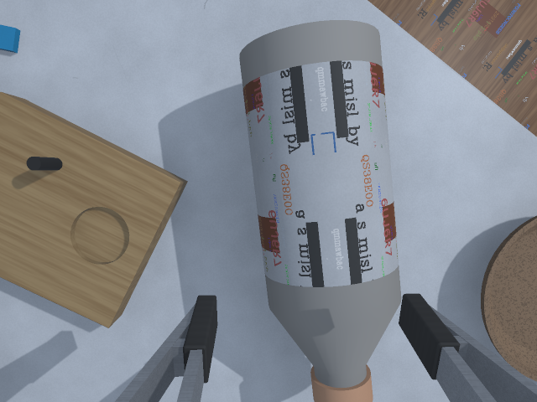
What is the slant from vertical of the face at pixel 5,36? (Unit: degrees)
Approx. 90°
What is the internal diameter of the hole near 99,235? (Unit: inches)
Approx. 1.2 in
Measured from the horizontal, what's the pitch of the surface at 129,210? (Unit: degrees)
Approx. 0°
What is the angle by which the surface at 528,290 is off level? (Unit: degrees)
Approx. 0°
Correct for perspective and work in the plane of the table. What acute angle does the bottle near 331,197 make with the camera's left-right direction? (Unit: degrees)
Approx. 83°
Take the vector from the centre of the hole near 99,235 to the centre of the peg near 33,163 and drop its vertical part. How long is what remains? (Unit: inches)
Approx. 1.7 in
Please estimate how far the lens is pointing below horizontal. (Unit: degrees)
Approx. 85°
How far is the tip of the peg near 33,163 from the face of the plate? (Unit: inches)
Approx. 0.7 in
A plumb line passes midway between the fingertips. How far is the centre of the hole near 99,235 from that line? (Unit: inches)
Approx. 4.0 in
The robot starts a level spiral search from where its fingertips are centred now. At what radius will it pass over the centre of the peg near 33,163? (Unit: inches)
Approx. 5.1 in
